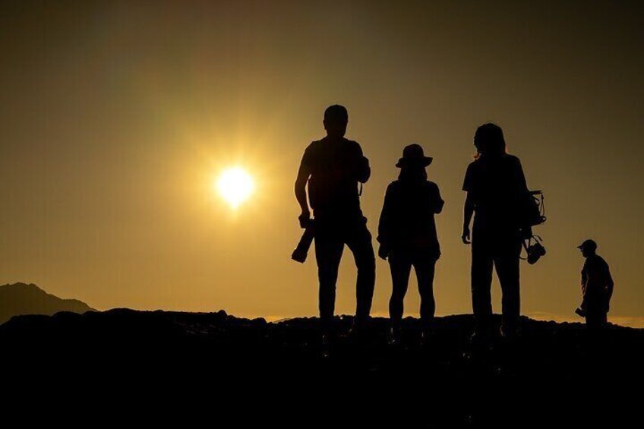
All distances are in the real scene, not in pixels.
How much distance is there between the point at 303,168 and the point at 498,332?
398 centimetres

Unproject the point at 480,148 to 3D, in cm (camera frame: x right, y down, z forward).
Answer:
(202, -84, 792)

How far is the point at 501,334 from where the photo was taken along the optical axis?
8180 mm

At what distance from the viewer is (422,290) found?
29.2 ft

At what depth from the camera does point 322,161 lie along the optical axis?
7.86m

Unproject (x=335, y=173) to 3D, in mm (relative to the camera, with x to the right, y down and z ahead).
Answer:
(167, -516, 7801)

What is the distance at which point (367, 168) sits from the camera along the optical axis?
792 cm

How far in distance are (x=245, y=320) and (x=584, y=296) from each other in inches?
302

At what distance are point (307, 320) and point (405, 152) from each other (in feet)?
22.0

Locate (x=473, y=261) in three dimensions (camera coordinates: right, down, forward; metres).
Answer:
(1.95, 0.61, 7.98)

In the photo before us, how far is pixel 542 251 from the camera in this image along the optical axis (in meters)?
8.17

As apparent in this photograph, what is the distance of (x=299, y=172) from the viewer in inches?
314

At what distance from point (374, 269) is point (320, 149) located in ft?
5.52

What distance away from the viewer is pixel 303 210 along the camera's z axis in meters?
7.87

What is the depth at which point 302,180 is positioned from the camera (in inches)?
314

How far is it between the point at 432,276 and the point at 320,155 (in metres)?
2.53
